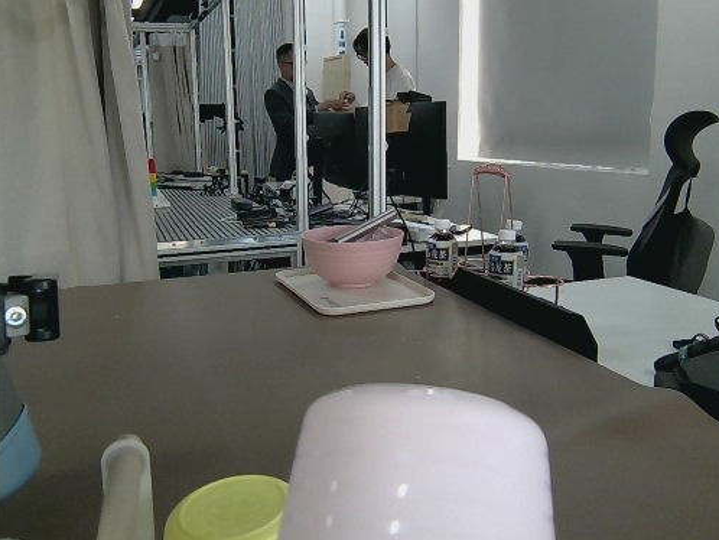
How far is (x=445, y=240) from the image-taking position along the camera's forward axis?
133.5 cm

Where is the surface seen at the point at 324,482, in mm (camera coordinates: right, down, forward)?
(-8, 49, 157)

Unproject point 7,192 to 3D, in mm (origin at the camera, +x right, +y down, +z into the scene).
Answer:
(-942, -207, 1759)

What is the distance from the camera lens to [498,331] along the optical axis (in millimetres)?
1007

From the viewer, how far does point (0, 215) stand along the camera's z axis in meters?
1.762

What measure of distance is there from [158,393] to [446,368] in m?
0.356

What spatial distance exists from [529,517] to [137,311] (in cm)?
108.0

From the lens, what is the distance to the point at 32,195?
1784 mm

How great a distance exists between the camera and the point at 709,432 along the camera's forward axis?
26.89 inches

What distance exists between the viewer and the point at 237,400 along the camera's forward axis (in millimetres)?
771

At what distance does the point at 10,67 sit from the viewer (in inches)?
68.08

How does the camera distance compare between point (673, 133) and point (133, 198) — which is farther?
point (673, 133)

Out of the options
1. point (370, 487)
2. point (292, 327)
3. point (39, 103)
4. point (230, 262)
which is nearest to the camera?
point (370, 487)

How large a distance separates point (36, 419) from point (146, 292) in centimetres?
54.3

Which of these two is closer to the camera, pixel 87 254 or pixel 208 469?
pixel 208 469

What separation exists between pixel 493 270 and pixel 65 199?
121.9cm

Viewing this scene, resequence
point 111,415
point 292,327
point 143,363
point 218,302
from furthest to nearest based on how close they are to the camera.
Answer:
1. point 218,302
2. point 292,327
3. point 143,363
4. point 111,415

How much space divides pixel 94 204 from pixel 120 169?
0.117 metres

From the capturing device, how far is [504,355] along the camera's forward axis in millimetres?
903

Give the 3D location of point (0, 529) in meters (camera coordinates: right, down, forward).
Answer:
(-0.285, 0.206, 0.532)

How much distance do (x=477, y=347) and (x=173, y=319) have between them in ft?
1.603

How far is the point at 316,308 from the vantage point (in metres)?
1.110

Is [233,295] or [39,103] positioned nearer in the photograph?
[233,295]
